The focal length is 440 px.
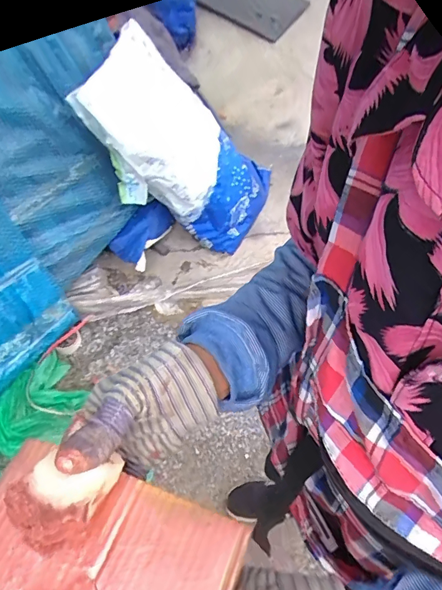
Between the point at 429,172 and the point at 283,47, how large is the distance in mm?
1918

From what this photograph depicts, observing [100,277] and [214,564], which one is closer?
[214,564]

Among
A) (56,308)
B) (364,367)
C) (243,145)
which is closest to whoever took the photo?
(364,367)

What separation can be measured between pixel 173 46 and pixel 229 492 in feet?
4.70

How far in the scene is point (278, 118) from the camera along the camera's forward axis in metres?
1.71

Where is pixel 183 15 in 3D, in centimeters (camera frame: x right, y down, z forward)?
(-14.4, -106.5, 167.2)

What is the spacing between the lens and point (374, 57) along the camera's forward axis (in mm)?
226

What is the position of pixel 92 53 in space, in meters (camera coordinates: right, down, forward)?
(-0.338, -0.632, 1.150)

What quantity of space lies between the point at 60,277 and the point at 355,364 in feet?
3.80

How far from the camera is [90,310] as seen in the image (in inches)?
52.55

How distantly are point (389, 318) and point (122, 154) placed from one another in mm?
1173

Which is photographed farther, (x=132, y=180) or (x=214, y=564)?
(x=132, y=180)

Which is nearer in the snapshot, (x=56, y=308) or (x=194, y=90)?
(x=56, y=308)

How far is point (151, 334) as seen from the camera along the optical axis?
1.35 metres

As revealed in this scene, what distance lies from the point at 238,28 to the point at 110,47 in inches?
28.82

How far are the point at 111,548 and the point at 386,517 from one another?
0.570 ft

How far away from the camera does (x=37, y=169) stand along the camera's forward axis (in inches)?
45.88

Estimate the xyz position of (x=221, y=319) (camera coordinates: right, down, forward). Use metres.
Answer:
(0.000, 0.018, 0.336)

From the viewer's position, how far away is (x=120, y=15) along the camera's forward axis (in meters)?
1.31

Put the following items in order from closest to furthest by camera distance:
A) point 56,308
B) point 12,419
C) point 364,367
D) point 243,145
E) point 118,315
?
point 364,367 < point 12,419 < point 56,308 < point 118,315 < point 243,145

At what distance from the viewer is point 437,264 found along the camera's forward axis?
6.81 inches

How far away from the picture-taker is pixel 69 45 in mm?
1045

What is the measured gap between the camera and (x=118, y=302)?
4.530 ft
